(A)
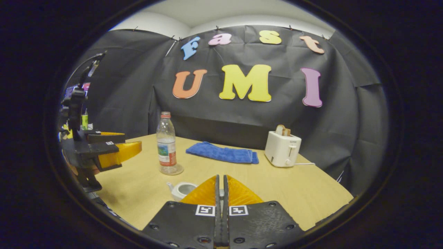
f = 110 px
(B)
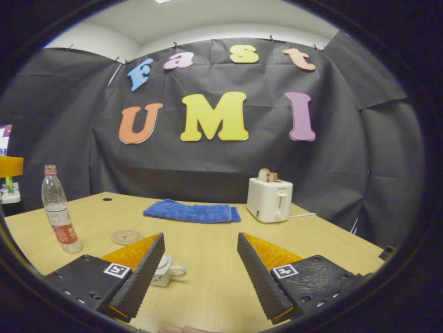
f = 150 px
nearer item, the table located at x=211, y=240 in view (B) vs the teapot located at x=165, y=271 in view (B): The teapot
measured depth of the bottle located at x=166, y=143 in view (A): 33 cm
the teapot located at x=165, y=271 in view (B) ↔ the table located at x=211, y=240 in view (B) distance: 22 cm
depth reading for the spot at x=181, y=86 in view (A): 83 cm
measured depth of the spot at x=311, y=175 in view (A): 35 cm
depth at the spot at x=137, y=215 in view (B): 49 cm
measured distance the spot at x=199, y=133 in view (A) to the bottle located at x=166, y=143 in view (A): 55 cm
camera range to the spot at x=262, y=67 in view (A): 62 cm
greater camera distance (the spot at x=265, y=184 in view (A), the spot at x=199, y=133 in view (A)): The spot at x=199, y=133 in view (A)
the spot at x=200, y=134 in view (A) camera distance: 87 cm
